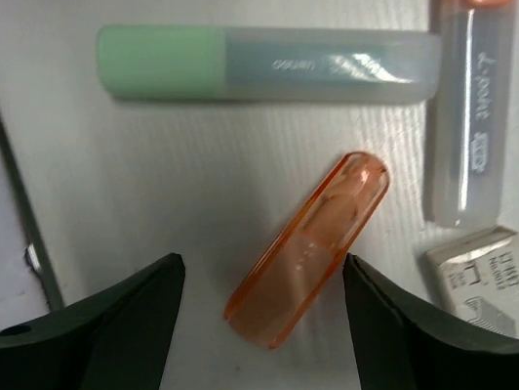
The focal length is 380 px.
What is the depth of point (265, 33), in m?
0.131
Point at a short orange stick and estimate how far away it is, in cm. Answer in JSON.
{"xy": [308, 250], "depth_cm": 14.1}
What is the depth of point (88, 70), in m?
0.147
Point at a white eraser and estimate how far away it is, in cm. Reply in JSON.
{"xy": [486, 280], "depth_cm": 13.5}
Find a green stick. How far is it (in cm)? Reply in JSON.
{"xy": [269, 65], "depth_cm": 12.8}
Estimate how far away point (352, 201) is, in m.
0.139
